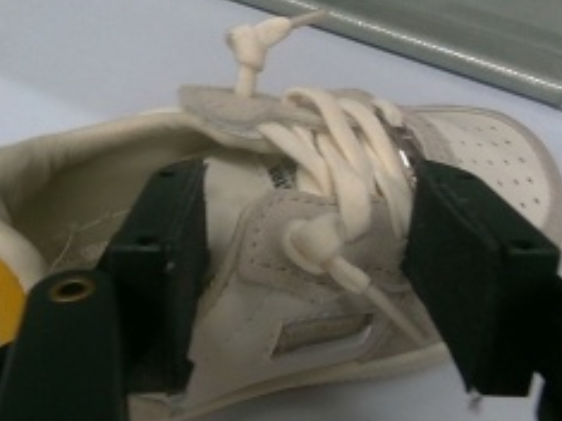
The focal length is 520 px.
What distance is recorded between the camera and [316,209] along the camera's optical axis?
0.326 ft

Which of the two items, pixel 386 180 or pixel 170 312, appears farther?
pixel 386 180

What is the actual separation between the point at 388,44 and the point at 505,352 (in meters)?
0.17

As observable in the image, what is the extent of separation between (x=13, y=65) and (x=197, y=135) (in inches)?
4.73

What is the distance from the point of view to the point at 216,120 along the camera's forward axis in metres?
0.12

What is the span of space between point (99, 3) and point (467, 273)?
0.21 m

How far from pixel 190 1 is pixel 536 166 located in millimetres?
164

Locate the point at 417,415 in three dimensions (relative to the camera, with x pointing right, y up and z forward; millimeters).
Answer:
(36, -54, 142)

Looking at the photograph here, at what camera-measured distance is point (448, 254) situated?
85 mm

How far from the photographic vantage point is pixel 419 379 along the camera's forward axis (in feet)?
0.48

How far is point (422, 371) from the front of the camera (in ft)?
0.49

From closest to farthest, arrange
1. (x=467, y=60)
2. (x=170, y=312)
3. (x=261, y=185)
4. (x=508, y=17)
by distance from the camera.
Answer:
1. (x=170, y=312)
2. (x=261, y=185)
3. (x=467, y=60)
4. (x=508, y=17)

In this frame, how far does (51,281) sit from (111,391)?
0.075 feet

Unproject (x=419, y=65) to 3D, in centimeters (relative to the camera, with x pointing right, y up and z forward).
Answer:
(5.7, 6.0, 21.5)

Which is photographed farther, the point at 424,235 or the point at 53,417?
the point at 424,235

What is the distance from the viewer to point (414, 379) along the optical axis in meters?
0.15

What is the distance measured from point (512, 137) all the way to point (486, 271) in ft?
0.26

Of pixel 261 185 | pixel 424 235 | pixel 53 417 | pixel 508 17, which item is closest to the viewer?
pixel 53 417

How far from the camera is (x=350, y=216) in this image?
0.324 ft

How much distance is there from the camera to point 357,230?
3.89 inches

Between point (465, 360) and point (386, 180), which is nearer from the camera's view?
point (465, 360)

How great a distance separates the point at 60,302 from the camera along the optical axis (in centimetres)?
6.3

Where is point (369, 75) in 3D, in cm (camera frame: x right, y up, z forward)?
(3.6, 5.5, 20.9)
